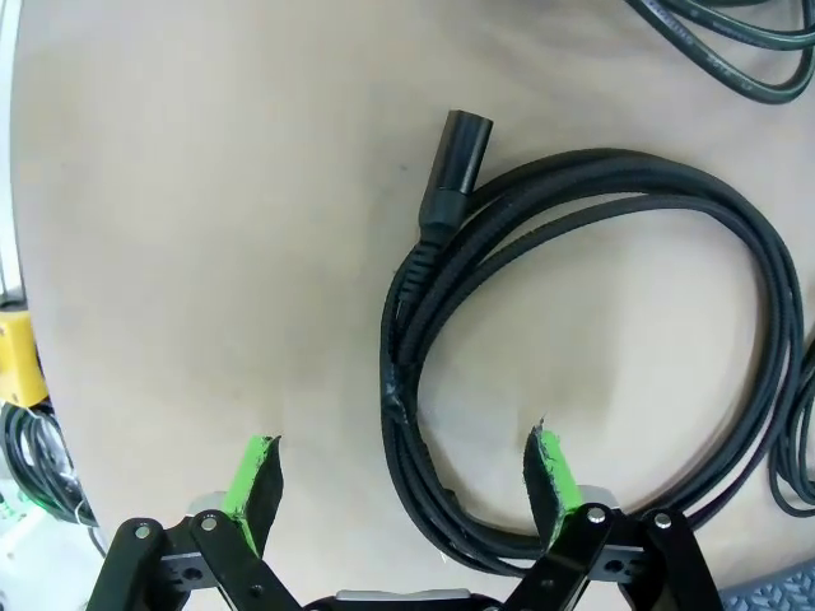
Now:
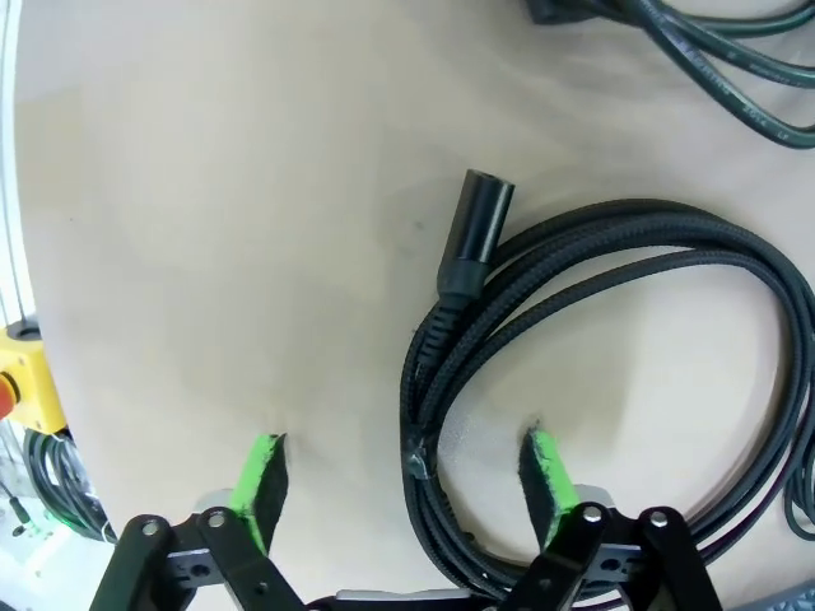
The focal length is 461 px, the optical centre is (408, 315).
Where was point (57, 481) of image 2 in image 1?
[33, 461]
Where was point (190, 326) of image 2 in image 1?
[175, 268]
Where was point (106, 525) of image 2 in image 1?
[80, 505]
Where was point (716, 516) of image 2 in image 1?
[700, 482]
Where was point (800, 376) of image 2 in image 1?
[779, 334]
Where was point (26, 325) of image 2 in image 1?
[7, 298]
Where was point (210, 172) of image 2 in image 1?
[205, 116]
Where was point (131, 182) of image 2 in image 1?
[128, 127]
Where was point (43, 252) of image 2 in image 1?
[35, 199]
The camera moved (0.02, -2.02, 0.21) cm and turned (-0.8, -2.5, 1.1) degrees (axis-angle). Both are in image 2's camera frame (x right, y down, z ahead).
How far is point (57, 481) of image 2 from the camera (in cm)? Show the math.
Same point in image 1: (33, 461)
Lens distortion: too large to triangulate
Estimated depth ≈ 34.2 cm
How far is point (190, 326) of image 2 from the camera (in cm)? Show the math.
Same point in image 1: (175, 268)
Lens distortion: too large to triangulate
Estimated depth ≈ 14.4 cm
